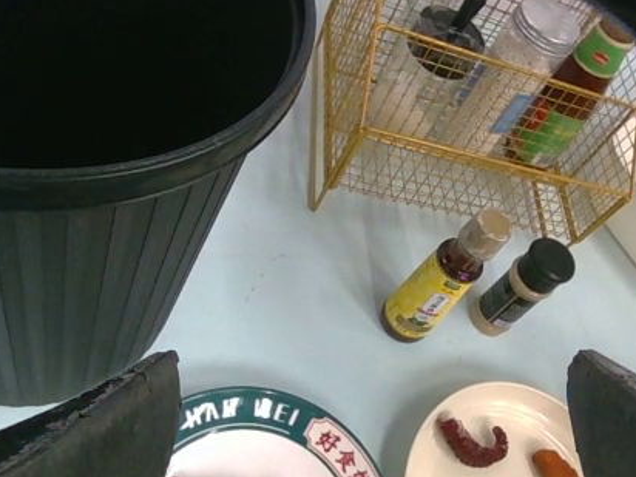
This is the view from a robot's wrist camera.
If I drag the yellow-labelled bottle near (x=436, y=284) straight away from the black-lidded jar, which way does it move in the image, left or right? left
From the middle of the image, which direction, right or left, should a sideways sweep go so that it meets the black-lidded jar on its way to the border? right
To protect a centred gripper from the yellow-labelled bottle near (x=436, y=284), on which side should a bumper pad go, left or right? right
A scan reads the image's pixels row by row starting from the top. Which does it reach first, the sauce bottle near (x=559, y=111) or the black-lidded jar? the sauce bottle
